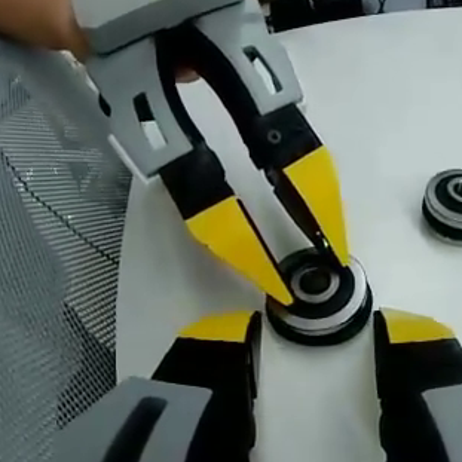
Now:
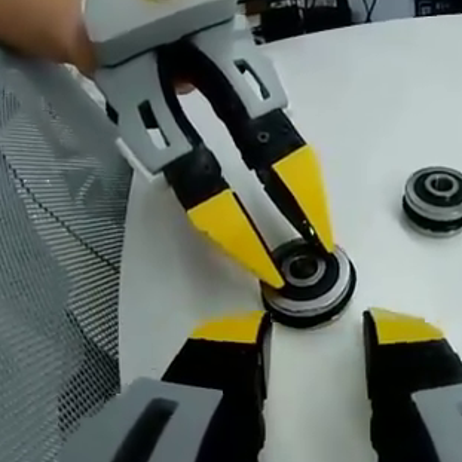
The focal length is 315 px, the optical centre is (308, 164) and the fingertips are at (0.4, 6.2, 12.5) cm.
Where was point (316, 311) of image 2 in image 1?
[328, 330]
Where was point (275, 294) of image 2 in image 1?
[283, 311]
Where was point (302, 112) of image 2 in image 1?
[316, 107]
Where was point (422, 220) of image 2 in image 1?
[443, 228]
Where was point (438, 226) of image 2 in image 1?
[460, 235]
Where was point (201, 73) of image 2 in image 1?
[205, 61]
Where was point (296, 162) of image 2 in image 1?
[310, 166]
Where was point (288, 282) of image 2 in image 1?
[298, 298]
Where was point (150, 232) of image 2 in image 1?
[151, 235]
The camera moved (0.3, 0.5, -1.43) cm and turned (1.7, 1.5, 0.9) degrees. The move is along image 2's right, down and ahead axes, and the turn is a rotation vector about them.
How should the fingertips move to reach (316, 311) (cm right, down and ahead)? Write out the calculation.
Same point in image 1: (328, 330)
Lens distortion: too large to triangulate
Estimated depth: about 12.4 cm
Right of the camera: about 0.3 cm
Down from the camera: about 6.3 cm
Offset = (right, down, depth) - fingertips = (0.3, 6.3, 12.4) - (0.4, 6.2, 12.5) = (-0.1, 0.1, -0.1) cm
Would the fingertips close on that exact spot? yes
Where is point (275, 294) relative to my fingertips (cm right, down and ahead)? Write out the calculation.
Same point in image 1: (283, 311)
Lens distortion: too large to triangulate
Estimated depth: about 13.1 cm
Right of the camera: about -1.4 cm
Down from the camera: about 5.8 cm
Offset = (right, down, depth) - fingertips = (-1.4, 5.8, 13.1) - (0.4, 6.2, 12.5) = (-1.8, -0.4, 0.6) cm
Would the fingertips close on that exact spot? maybe
